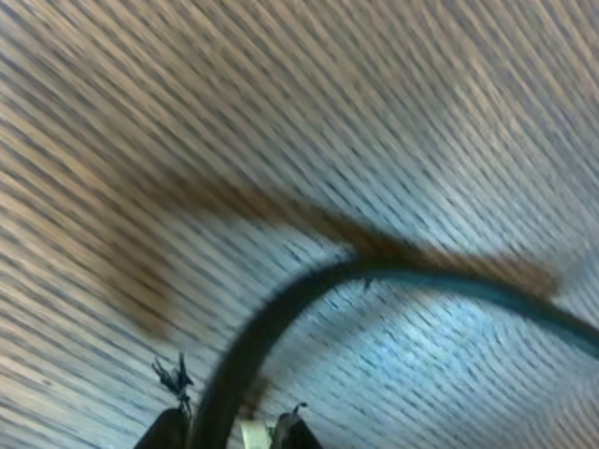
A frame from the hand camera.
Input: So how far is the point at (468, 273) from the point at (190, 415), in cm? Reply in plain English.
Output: Approximately 6.1 cm.
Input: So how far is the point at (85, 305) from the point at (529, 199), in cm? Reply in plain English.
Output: Approximately 8.3 cm.
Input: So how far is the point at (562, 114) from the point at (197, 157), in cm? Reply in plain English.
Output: Approximately 6.5 cm.
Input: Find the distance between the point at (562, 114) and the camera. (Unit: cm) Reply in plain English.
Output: I'd estimate 10.8 cm.
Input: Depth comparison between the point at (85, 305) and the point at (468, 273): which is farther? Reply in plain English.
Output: The point at (468, 273) is further.
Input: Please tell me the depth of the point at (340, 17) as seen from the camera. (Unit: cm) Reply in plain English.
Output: It's 8.6 cm away.
